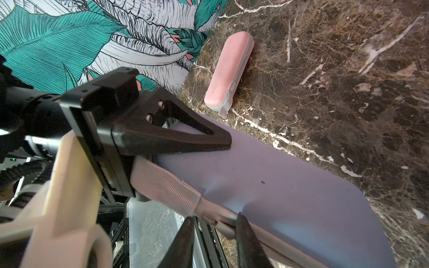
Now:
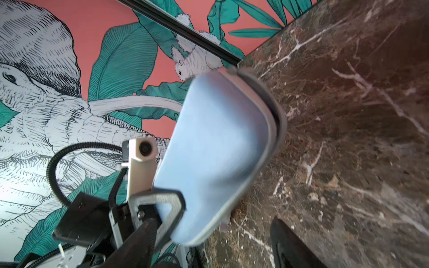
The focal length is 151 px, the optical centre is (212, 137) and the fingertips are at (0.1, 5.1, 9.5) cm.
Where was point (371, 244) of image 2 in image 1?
[424, 135]
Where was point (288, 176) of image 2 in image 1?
[333, 64]
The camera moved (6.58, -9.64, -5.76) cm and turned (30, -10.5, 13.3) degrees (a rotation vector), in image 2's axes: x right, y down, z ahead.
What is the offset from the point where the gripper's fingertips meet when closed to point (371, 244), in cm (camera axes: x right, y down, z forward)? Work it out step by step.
Match in image 1: (424, 135)
Lens distortion: small
Without the rotation = (424, 135) rotated by (-30, 10.5, -13.3) degrees = (552, 156)
Shift in x = 552 - 371 = 181 px
Pixels from centre = 552 - 212 = 340 px
Depth = (focal length * move right - pixels from centre * move ahead) / shift = (151 * 6.58 - 340 * (-5.76)) / 181 = (993.58 - (-1958.4)) / 181 = 2951.98 / 181 = 16.3 cm
Right of the camera ~ 17.4 cm
Down from the camera ~ 10.8 cm
Offset = (right, down, depth) - fingertips = (17.4, 10.8, 16.3) - (0.1, 5.1, 9.5) = (17.3, 5.7, 6.8) cm
Between the fingers? no
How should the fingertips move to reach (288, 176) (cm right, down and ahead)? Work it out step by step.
Match in image 1: (333, 64)
Lens distortion: small
Without the rotation = (333, 64) rotated by (-30, 10.5, -13.3) degrees = (349, 115)
Shift in x = 349 - 288 = 61 px
Pixels from centre = 349 - 212 = 137 px
Depth = (focal length * move right - pixels from centre * move ahead) / shift = (151 * 6.58 - 137 * (-5.76)) / 61 = (993.58 - (-789.12)) / 61 = 1782.7 / 61 = 29.2 cm
Right of the camera ~ 14.9 cm
Down from the camera ~ 7.0 cm
Offset = (right, down, depth) - fingertips = (14.9, 7.0, 29.2) - (0.1, 5.1, 9.5) = (14.8, 1.9, 19.7) cm
Between the fingers? no
